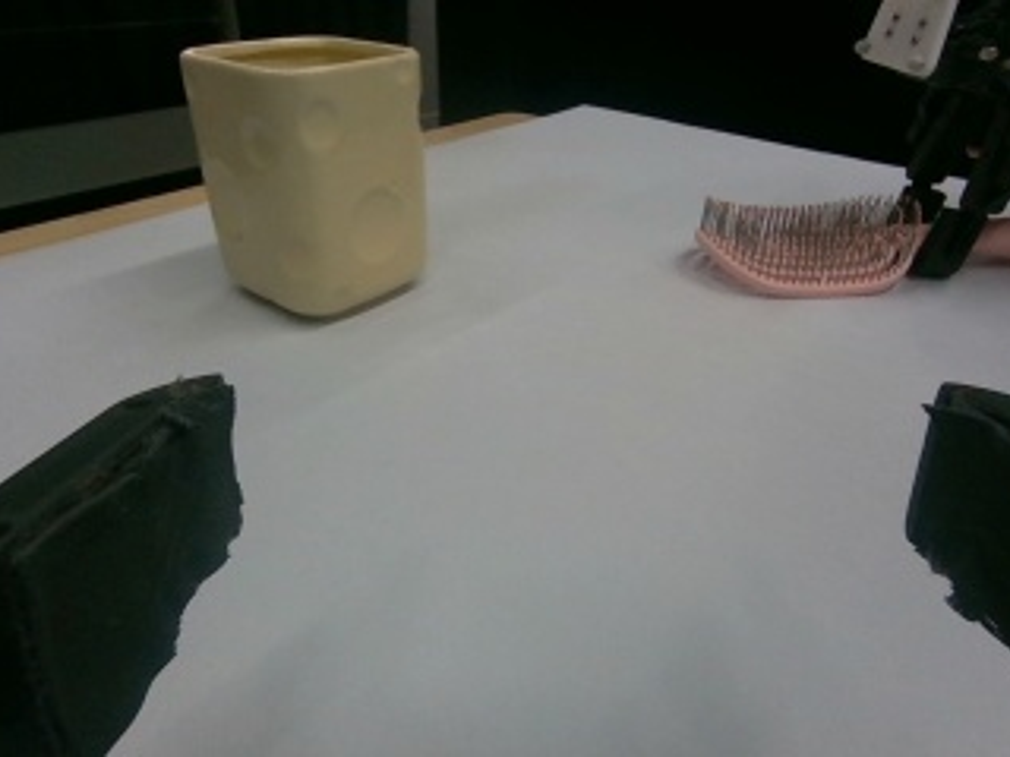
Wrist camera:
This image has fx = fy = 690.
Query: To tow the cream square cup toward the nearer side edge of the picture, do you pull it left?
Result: Yes.
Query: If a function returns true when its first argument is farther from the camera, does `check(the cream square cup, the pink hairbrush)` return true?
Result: No.
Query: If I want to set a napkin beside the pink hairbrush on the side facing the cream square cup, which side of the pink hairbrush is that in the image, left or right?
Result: Left.
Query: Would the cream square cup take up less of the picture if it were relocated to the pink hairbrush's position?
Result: Yes.
